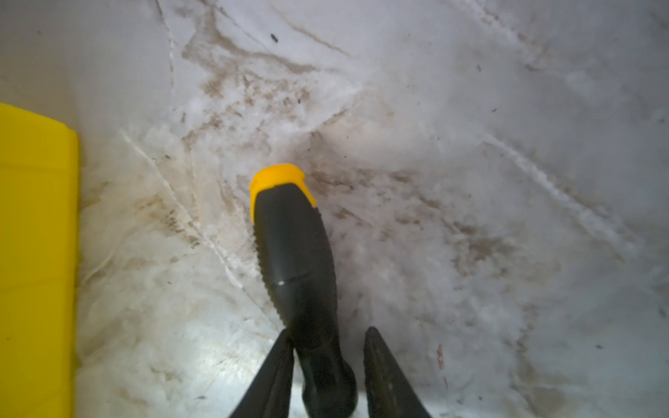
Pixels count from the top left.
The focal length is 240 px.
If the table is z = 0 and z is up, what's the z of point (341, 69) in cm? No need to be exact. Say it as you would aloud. zero centimetres
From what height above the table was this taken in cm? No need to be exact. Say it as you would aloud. ten centimetres
